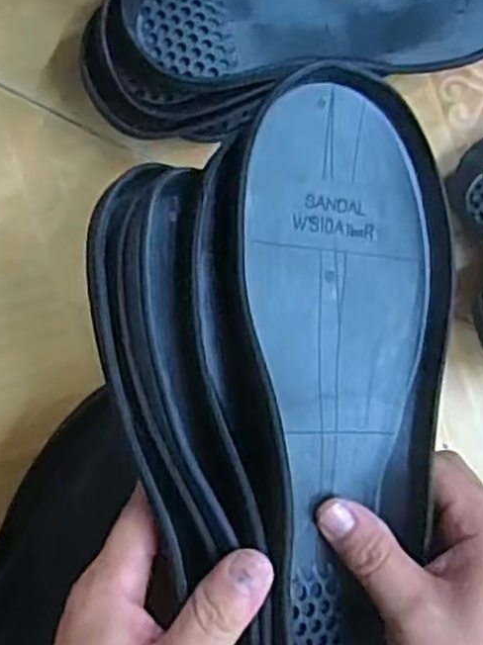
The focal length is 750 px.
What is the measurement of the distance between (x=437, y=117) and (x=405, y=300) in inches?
8.82

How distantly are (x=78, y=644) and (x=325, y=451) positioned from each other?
0.13m

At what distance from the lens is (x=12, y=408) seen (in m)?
0.48

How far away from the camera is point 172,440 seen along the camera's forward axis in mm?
296

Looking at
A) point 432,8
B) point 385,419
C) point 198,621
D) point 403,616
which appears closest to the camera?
point 198,621

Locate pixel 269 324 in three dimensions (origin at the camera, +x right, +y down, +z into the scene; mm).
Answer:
(12, 1, 316)

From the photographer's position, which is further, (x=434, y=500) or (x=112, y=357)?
(x=434, y=500)

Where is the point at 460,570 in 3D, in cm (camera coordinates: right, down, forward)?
(9.0, 10.2, 31.0)

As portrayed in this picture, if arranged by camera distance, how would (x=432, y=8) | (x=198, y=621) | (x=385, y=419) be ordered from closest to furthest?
(x=198, y=621) < (x=385, y=419) < (x=432, y=8)

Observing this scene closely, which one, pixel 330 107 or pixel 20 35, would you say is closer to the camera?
pixel 330 107

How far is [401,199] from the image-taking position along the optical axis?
343mm

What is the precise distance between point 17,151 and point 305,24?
7.84 inches

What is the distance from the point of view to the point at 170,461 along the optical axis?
295mm

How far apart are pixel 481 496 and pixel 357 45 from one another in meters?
0.27

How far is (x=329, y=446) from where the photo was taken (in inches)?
13.00

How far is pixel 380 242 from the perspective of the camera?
33.9cm

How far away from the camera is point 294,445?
323 millimetres

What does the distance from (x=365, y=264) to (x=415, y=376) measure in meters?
0.06

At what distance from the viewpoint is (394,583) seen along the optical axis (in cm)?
31.2

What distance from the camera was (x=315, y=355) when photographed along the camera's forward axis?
1.077ft

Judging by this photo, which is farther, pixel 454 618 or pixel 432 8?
pixel 432 8

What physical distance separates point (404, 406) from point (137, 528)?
0.13m

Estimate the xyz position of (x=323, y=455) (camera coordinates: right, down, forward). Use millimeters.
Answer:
(36, 58, 329)
